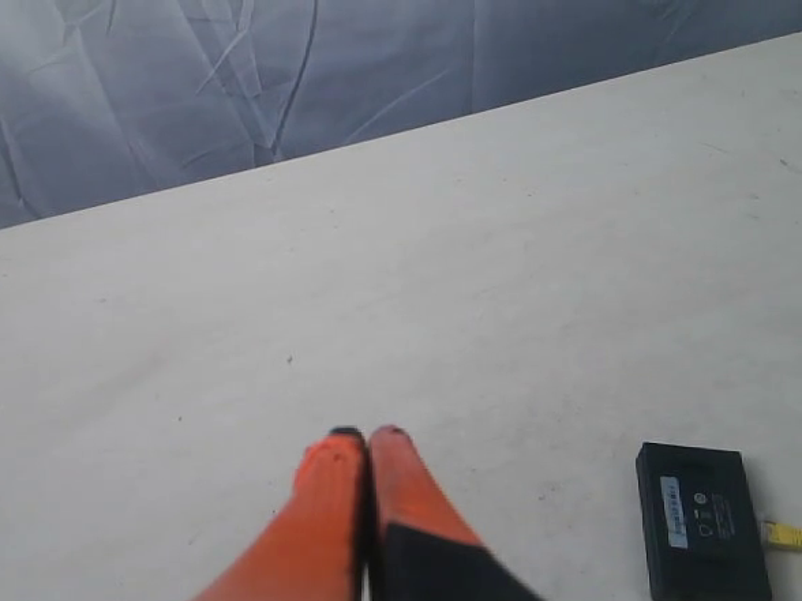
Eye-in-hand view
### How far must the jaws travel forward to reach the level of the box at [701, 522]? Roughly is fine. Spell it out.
twenty centimetres

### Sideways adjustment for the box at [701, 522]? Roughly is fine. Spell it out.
right eighteen centimetres

